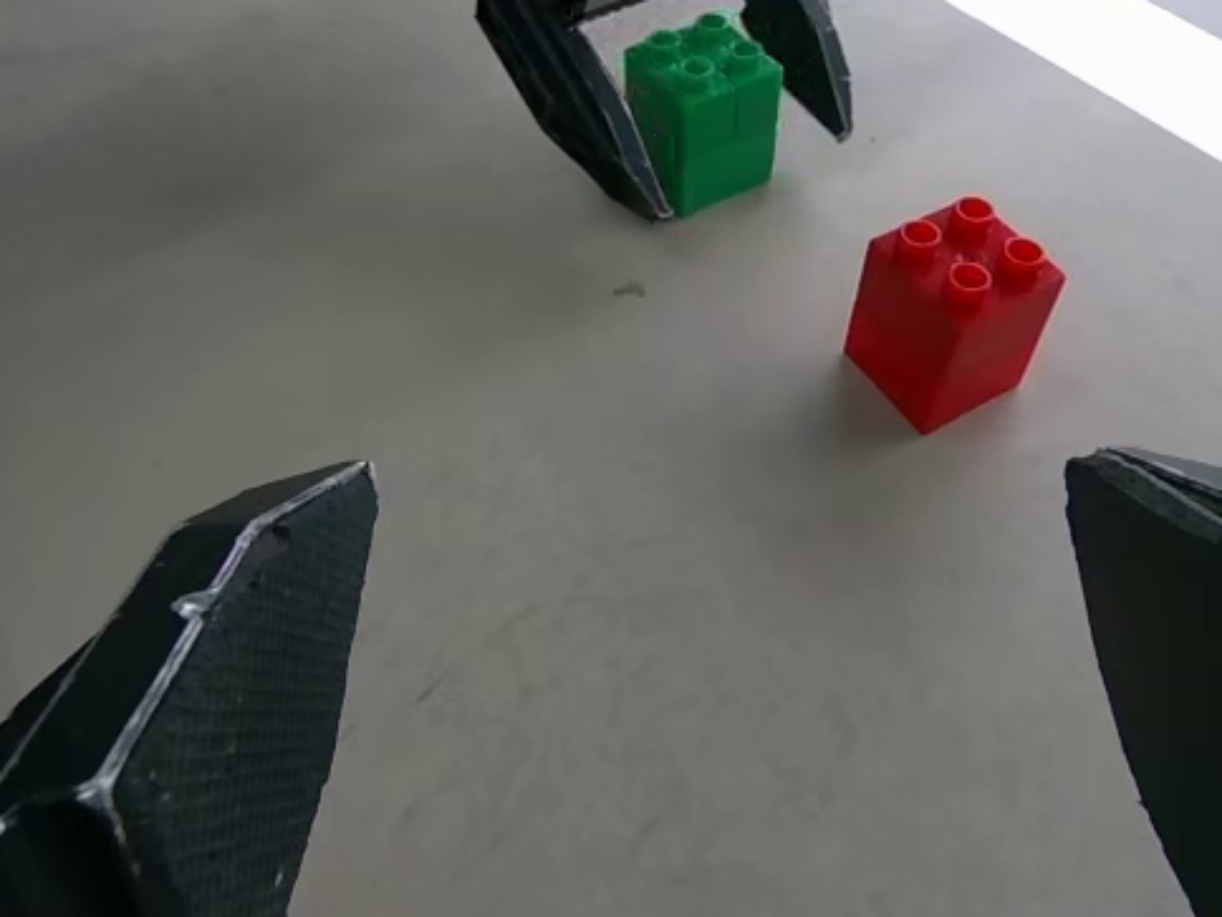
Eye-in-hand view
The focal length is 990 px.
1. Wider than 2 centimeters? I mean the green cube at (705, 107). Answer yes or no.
Yes.
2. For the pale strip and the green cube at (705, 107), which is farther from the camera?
The pale strip.
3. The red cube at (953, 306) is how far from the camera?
19.8 centimeters.
